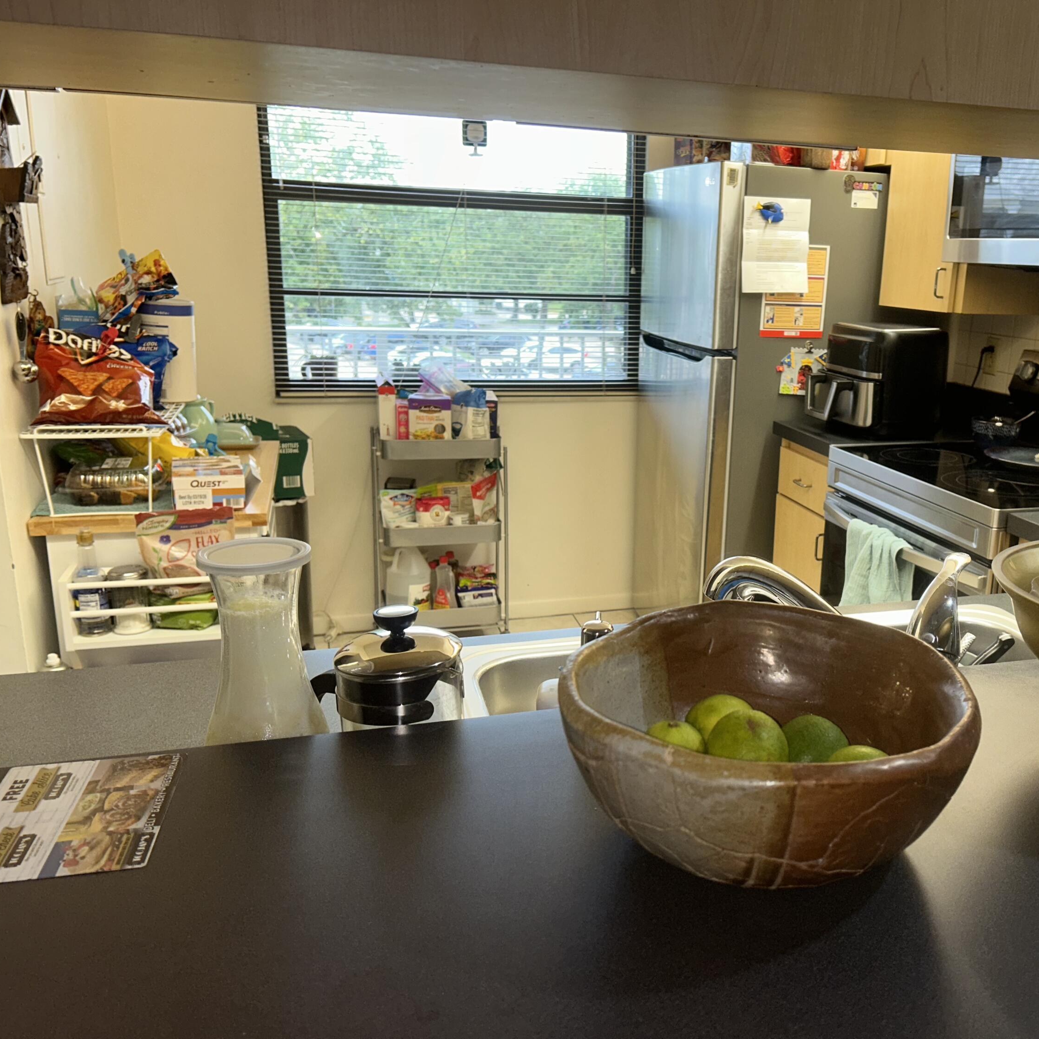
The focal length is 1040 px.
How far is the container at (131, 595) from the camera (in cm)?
214.5
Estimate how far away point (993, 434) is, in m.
2.951
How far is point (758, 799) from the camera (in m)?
0.616
